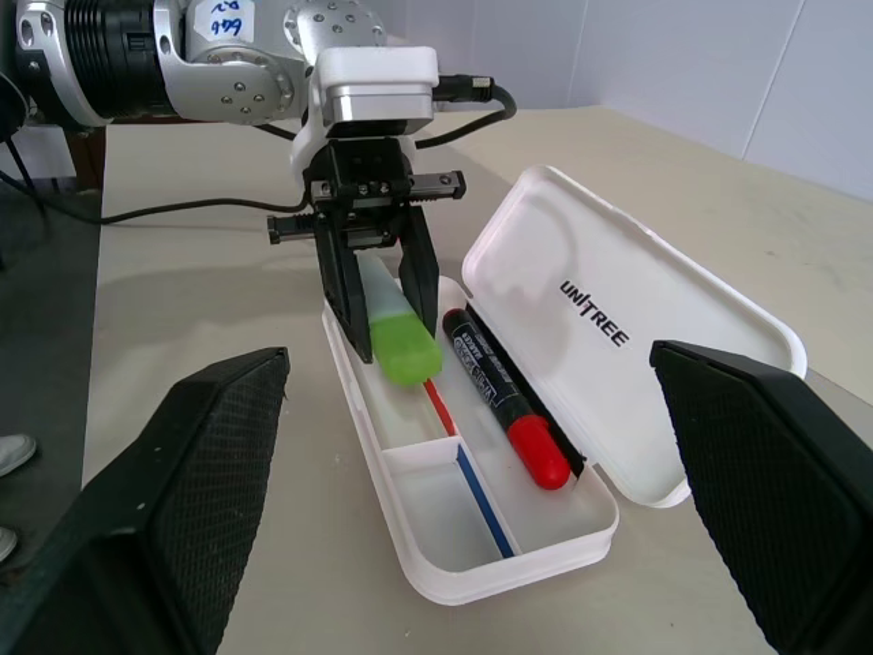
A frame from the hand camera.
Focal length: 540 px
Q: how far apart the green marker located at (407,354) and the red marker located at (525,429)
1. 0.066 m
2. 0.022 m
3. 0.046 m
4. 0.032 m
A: 1. 0.066 m
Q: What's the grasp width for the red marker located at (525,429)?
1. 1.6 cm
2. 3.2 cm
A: 1. 1.6 cm
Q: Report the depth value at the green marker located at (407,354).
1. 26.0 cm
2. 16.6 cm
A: 1. 26.0 cm
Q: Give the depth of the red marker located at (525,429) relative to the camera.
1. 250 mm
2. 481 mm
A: 1. 250 mm
